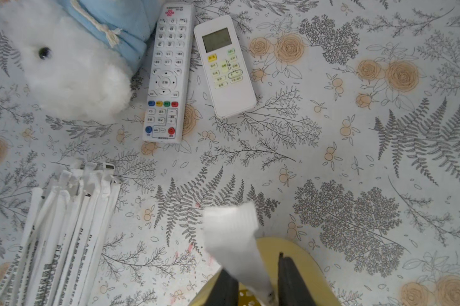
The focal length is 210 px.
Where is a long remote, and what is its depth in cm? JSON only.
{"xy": [166, 95], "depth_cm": 27.4}
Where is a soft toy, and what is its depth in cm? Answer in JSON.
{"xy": [77, 33], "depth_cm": 21.6}
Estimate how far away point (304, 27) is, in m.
0.293
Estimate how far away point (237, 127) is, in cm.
27.7
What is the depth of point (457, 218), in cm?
23.7
